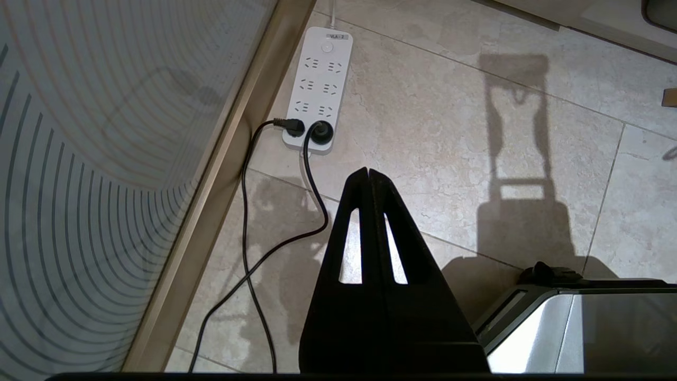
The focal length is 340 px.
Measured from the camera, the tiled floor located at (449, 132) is 0.631 m away.
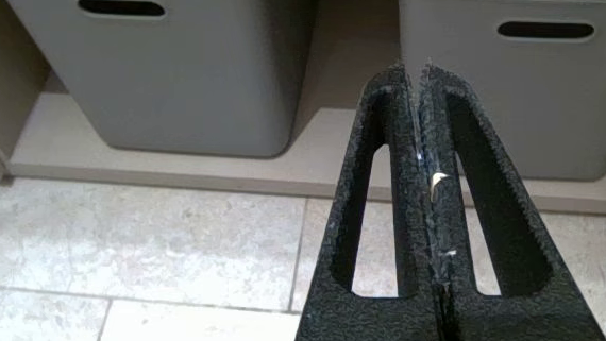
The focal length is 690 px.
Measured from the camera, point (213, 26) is 0.619 m away.
